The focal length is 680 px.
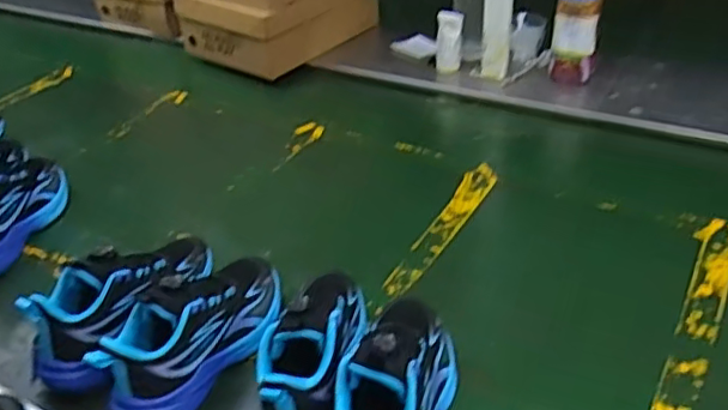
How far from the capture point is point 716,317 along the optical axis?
723mm

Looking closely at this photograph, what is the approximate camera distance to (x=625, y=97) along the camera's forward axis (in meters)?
1.090

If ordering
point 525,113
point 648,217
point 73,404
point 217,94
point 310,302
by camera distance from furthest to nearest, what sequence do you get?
1. point 217,94
2. point 525,113
3. point 648,217
4. point 73,404
5. point 310,302

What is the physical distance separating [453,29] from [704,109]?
40.8 cm

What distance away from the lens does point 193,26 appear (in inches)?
51.30

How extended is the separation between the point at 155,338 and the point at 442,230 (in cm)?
37.4

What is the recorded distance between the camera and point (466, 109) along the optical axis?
117.3 centimetres

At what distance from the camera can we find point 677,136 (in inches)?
40.92

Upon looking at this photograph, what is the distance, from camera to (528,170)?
116.7cm

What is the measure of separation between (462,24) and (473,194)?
38.1 cm

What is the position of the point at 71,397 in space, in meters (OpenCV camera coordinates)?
(-0.292, 0.192, 0.675)

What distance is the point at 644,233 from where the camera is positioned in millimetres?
864

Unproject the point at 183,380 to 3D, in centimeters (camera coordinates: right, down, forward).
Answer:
(-16.8, 16.4, 63.5)

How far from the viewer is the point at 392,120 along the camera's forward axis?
1.202 metres

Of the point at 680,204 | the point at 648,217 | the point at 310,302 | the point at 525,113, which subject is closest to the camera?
the point at 310,302

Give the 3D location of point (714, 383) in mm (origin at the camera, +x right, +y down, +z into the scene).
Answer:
(328, 167, 655)

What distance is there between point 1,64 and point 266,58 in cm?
67.0

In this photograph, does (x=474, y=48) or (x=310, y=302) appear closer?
(x=310, y=302)

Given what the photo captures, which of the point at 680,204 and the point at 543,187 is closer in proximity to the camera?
the point at 680,204

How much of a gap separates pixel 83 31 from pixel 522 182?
99.8 centimetres

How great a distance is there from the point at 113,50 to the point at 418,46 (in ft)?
2.241

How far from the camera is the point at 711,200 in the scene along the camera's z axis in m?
1.015
